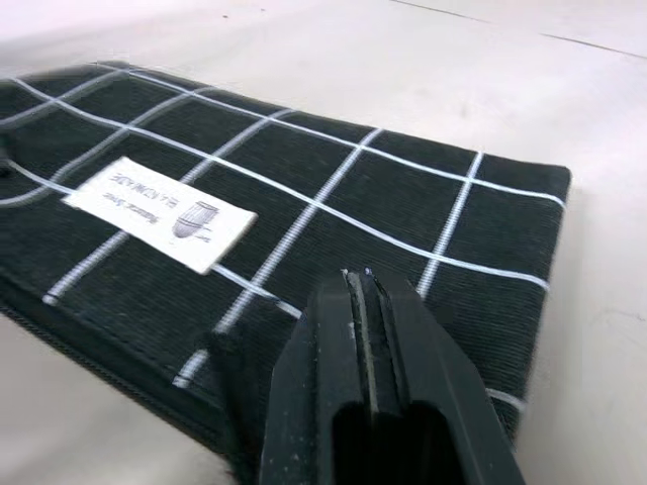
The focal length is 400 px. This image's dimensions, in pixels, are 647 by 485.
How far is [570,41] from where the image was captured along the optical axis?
0.735 feet

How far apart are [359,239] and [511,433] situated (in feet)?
0.198

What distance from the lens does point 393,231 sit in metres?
0.118

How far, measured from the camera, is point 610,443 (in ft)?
0.281

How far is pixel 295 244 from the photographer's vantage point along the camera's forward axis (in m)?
0.115

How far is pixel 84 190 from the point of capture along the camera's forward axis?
0.130 m

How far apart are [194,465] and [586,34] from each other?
0.947 ft

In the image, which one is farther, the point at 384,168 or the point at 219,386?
the point at 384,168

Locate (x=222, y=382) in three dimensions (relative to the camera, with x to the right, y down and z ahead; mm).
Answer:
(-20, 30, 84)

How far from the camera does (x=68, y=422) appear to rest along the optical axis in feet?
0.323

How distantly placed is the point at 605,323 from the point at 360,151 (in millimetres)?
90

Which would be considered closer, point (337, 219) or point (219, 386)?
point (219, 386)

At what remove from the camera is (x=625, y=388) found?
0.093 meters

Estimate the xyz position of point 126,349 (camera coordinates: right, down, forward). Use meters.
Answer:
(-0.045, 0.025, 0.092)

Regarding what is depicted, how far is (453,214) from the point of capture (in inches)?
4.76

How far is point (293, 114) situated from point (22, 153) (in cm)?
10.3

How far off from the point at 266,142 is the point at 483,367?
10.2 cm

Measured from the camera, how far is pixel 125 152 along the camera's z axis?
5.62 inches

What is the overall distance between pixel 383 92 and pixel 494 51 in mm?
80

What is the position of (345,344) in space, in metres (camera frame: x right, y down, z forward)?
(0.004, 0.017, 0.066)
